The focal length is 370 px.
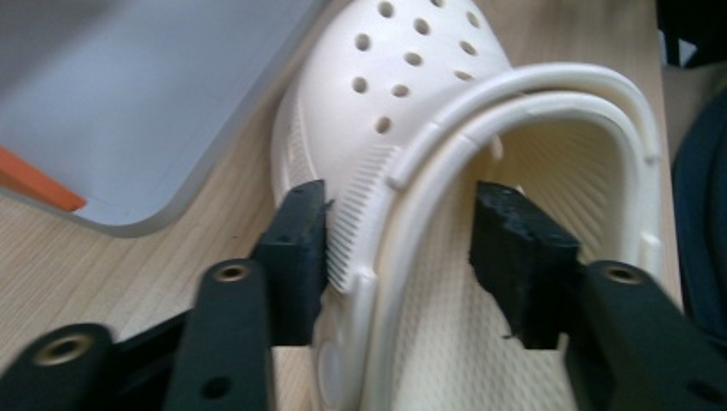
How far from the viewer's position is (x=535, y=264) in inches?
2.85

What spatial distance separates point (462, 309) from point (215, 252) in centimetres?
10.5

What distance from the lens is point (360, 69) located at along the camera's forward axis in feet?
0.423

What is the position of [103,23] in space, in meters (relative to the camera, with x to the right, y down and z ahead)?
(-0.145, -0.102, 0.205)

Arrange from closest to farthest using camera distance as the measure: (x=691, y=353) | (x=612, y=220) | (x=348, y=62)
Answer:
(x=691, y=353), (x=612, y=220), (x=348, y=62)

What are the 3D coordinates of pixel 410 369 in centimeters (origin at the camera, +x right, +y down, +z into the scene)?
(1.7, 5.9, 13.3)

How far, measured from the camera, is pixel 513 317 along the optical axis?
7.9 centimetres

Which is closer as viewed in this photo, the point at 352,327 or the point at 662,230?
the point at 352,327

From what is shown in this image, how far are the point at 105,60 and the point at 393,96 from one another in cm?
17.0

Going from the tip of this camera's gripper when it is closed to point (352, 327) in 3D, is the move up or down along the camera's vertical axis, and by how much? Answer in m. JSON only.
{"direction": "down", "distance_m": 0.024}

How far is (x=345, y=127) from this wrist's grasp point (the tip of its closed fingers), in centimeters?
3.1

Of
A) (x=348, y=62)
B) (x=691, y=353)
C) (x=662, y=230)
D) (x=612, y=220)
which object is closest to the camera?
(x=691, y=353)

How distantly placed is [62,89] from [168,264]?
108 mm

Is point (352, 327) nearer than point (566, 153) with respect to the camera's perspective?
Yes

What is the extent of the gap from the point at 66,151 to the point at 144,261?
64mm

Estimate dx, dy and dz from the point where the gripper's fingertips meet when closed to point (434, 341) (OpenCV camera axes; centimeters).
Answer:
(1.6, 4.8, 2.4)

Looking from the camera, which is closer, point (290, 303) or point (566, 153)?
point (290, 303)

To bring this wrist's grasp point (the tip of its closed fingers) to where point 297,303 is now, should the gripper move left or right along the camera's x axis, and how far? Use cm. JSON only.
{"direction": "left", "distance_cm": 2.3}

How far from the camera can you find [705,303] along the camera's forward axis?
18.8 cm

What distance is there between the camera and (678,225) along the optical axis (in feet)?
0.691

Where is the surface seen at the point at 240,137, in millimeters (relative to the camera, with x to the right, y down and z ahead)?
(-63, -35, 191)

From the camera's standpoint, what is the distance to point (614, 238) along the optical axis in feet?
0.332

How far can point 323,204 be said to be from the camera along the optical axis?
0.308 feet

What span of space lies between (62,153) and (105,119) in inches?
0.95

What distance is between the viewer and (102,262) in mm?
151

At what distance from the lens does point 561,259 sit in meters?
0.072

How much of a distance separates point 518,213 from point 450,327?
0.067 metres
